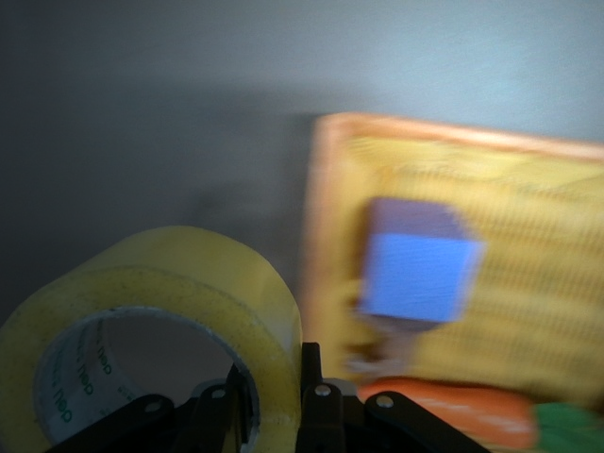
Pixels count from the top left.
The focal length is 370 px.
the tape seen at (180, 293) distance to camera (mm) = 109
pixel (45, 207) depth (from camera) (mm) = 335
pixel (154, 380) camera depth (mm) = 382
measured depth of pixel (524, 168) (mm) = 229
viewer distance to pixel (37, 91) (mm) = 302
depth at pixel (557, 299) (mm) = 288
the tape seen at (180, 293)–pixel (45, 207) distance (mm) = 306
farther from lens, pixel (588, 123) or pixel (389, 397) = pixel (588, 123)
